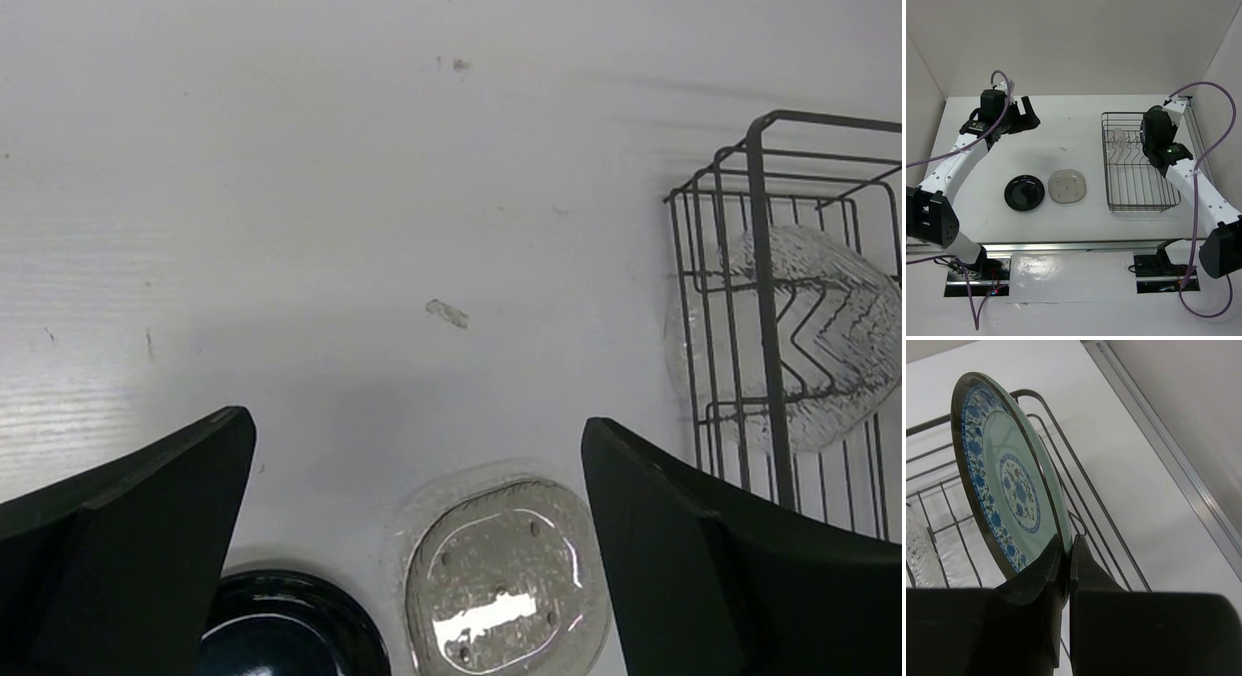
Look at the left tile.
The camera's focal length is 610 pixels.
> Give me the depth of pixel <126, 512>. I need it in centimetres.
9.0 cm or so.
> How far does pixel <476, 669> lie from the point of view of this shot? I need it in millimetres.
I'd say 379 mm.
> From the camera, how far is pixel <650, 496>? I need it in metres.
About 0.102 m.
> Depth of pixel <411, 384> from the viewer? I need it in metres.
Roughly 0.378 m.
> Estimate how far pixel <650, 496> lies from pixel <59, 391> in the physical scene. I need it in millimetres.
roughly 305 mm
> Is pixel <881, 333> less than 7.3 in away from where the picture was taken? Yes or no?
no
